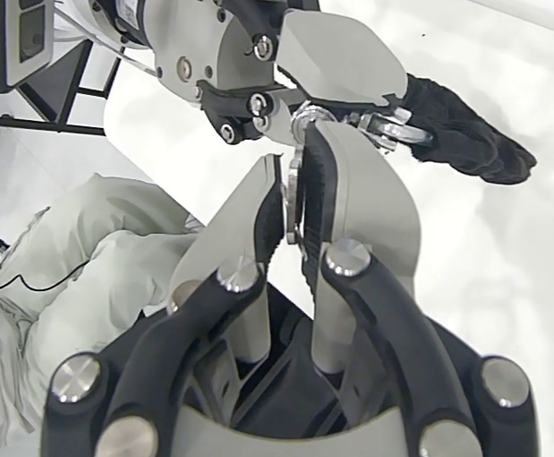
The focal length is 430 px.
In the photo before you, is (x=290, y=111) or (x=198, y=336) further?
(x=290, y=111)

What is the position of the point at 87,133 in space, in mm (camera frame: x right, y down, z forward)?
(-549, -270, 1222)

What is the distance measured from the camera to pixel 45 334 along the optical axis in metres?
0.926

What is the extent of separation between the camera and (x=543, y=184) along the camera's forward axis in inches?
14.06

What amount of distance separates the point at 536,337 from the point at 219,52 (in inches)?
14.45

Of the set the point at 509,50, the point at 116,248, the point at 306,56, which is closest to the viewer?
the point at 306,56

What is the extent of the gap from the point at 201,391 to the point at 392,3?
0.444m

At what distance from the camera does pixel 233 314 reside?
83 millimetres

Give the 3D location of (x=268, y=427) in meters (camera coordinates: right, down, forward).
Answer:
(-0.018, 0.377, 0.878)

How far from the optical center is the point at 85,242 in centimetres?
94.5

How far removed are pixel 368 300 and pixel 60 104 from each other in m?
1.288

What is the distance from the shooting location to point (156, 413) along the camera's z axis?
6.8 cm

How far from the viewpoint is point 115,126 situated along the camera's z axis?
0.701m

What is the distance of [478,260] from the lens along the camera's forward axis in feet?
1.307

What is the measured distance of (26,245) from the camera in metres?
0.974

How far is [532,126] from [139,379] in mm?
392

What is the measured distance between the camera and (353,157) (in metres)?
0.106

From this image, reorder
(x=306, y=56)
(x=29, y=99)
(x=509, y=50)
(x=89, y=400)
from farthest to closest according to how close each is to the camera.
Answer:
(x=29, y=99), (x=509, y=50), (x=306, y=56), (x=89, y=400)

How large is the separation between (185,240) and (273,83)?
0.878 metres

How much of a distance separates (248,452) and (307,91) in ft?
0.407

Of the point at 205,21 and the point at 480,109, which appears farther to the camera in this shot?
the point at 480,109

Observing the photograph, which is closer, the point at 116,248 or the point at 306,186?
the point at 306,186

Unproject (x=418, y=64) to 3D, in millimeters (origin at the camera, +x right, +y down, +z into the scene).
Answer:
(141, -164, 406)
